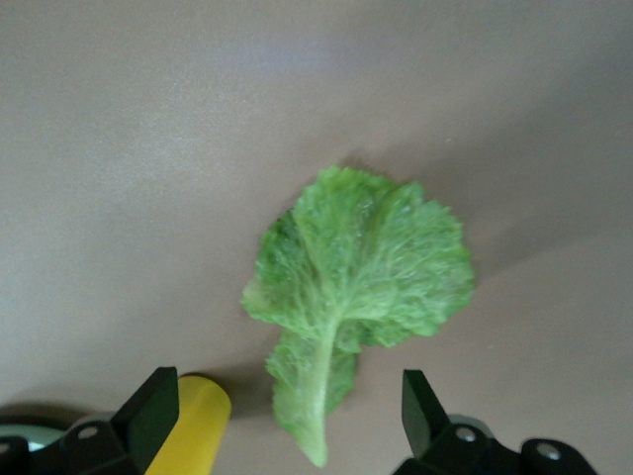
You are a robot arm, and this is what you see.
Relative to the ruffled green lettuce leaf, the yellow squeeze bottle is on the left in the image.
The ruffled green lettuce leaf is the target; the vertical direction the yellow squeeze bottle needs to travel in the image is up.
